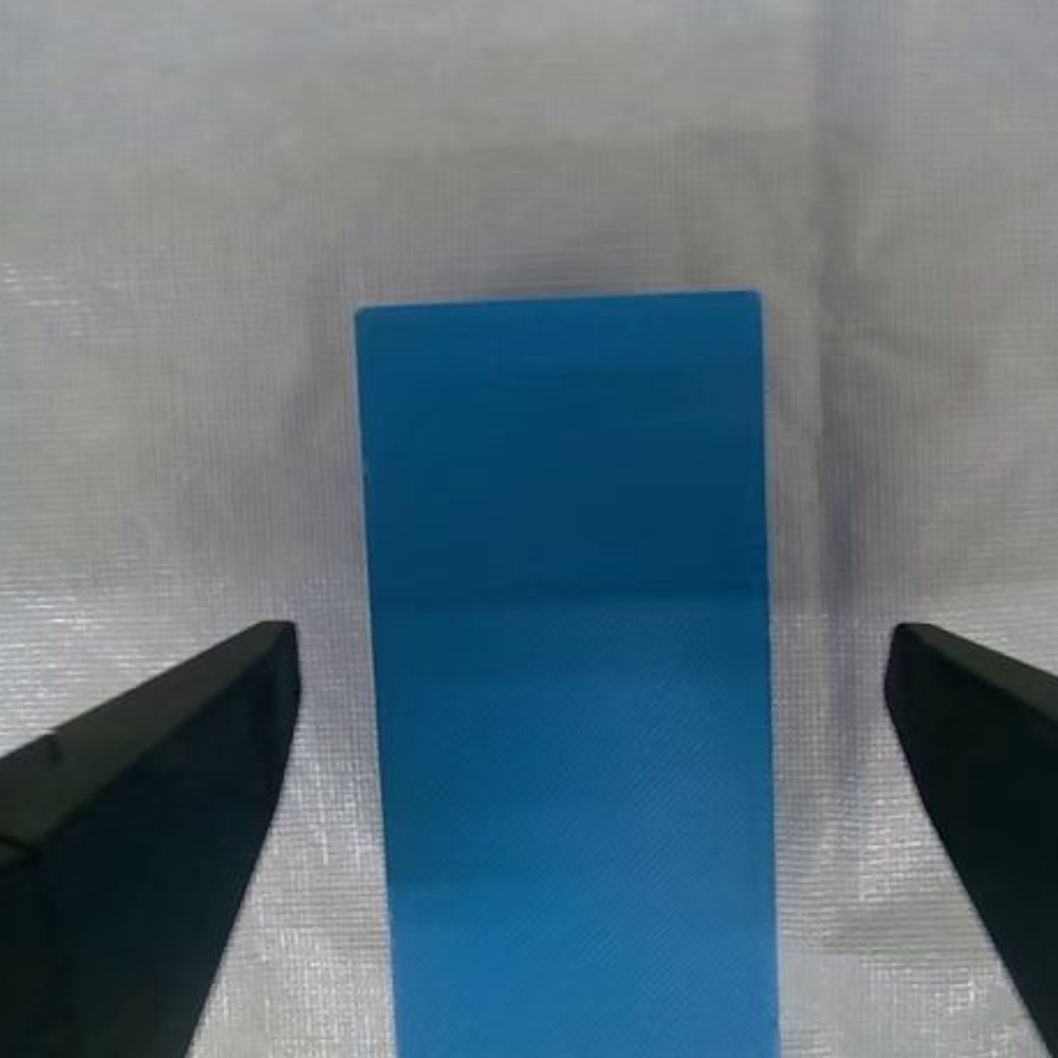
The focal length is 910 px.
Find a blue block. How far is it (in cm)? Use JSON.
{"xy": [567, 666], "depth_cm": 8.9}
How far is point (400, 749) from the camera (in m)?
0.089
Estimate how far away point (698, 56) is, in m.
0.117
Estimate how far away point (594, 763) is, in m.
0.089
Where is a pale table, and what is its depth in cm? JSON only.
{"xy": [26, 296], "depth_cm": 12.2}
